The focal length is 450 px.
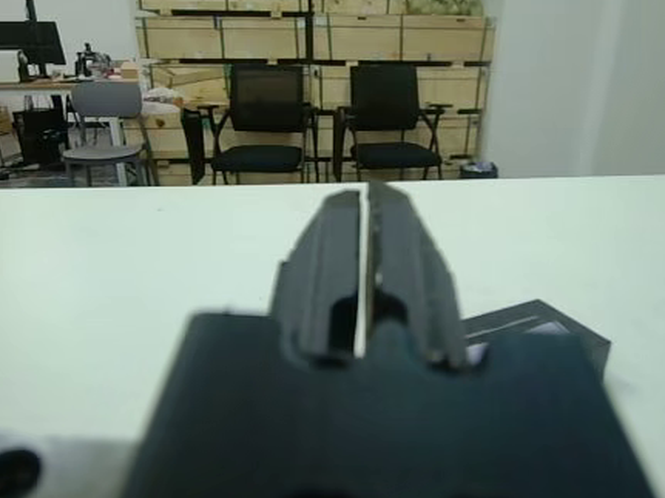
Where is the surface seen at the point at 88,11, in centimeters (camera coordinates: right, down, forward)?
(-175.9, -171.9, 334.2)

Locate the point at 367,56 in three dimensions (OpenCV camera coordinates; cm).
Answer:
(21.5, -117.2, 272.7)

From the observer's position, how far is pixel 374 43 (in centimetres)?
269.7

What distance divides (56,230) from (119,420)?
33.8 centimetres

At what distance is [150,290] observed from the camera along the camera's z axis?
0.370m

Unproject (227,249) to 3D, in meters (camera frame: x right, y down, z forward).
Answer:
(-0.100, 0.000, 0.443)

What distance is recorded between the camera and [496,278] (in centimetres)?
37.5

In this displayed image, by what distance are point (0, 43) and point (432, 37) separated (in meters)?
2.809

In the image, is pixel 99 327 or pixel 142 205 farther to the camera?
pixel 142 205

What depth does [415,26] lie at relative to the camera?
2642 mm

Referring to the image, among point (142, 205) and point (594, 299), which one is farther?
point (142, 205)

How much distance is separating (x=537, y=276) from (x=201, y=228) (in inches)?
13.40

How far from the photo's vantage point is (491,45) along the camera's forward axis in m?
2.572

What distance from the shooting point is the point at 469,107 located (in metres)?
2.750

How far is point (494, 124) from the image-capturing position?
8.510ft

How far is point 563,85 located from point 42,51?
130.13 inches

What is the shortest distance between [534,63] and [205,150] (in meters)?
1.937

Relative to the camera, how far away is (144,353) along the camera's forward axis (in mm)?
291

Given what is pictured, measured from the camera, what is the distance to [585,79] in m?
2.373

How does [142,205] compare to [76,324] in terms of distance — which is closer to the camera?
[76,324]

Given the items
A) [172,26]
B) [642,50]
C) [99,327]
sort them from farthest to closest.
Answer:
[172,26]
[642,50]
[99,327]

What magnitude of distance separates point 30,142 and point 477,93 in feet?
10.523

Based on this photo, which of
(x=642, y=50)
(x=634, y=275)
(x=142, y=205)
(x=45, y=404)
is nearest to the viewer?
(x=45, y=404)
